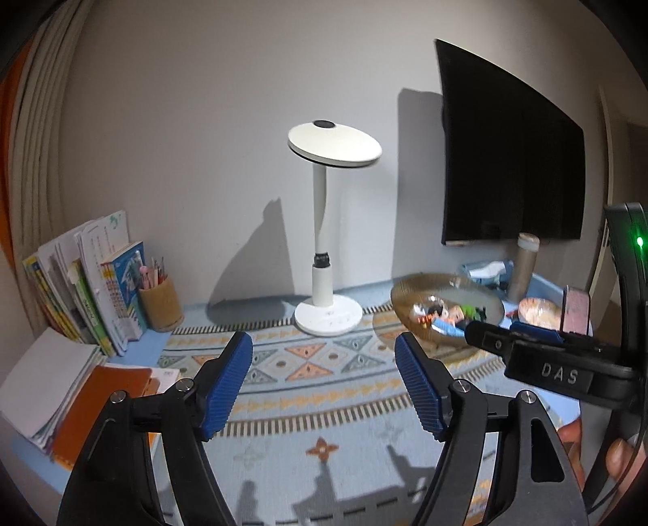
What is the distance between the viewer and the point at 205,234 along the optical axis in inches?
21.88

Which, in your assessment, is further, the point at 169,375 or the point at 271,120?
the point at 271,120

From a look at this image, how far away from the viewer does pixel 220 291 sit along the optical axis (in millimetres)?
620

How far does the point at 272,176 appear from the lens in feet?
1.754

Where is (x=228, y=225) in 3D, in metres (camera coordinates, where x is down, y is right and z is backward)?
(-0.108, -0.221, -0.559)

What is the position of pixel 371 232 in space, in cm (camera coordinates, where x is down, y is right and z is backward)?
(-10.0, 13.1, -62.8)

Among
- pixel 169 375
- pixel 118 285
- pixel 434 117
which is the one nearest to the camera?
pixel 169 375

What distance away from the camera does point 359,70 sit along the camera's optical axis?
457 mm

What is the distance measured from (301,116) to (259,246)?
1.074ft

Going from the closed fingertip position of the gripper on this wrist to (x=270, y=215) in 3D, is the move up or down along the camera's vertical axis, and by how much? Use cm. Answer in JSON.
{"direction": "up", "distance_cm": 16.5}

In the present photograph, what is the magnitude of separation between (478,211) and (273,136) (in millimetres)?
536

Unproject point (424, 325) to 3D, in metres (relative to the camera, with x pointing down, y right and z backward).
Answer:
(0.115, 0.219, -0.488)

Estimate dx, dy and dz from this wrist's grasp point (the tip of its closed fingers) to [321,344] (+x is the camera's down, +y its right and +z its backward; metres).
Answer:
(0.115, 0.001, -0.362)

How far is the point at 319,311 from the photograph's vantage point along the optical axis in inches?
22.68

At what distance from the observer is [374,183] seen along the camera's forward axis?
582 mm

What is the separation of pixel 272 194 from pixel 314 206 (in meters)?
0.116

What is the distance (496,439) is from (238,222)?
0.669 m

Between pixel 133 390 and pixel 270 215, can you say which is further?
pixel 270 215

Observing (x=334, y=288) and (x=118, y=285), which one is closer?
(x=118, y=285)

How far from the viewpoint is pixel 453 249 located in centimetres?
69.3

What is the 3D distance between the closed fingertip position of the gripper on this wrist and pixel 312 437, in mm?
260

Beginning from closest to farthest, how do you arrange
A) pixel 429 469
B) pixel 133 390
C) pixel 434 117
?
pixel 429 469
pixel 133 390
pixel 434 117

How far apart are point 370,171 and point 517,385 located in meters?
0.574

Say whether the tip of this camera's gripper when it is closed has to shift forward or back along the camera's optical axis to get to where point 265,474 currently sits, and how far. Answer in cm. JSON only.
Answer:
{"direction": "forward", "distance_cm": 10.4}

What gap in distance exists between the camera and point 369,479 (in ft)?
0.743

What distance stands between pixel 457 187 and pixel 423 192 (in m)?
0.114

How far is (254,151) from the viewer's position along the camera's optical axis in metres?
0.504
